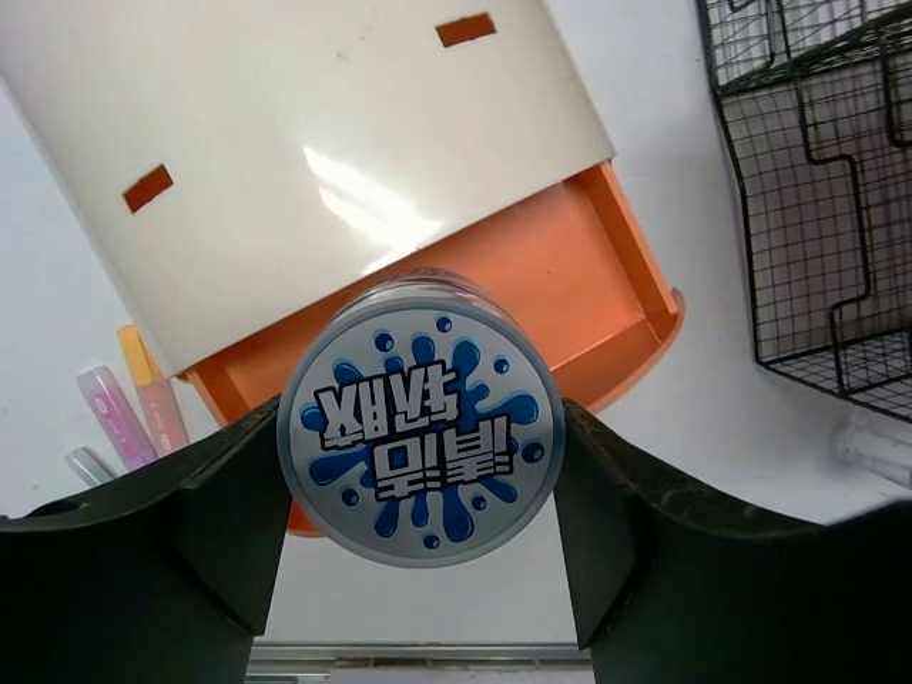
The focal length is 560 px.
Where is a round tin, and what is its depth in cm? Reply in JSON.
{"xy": [422, 409], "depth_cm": 11.9}
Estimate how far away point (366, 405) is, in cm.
11.8
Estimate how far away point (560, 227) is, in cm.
25.1
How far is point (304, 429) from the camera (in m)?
0.12
